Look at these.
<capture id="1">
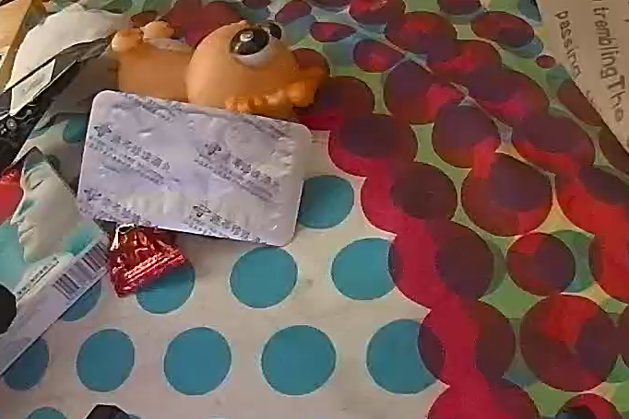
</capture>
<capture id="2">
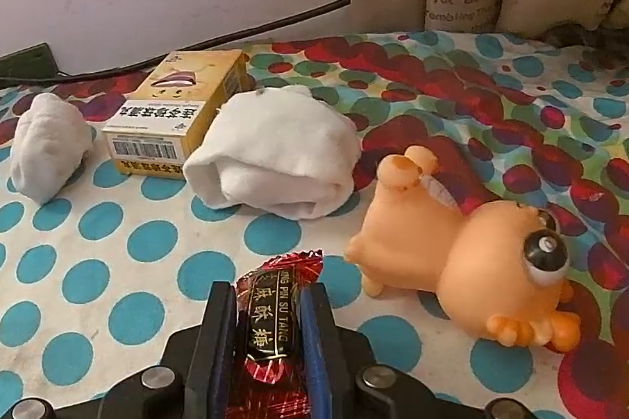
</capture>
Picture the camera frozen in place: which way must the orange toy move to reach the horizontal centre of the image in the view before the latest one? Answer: right
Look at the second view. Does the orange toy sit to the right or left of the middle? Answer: right
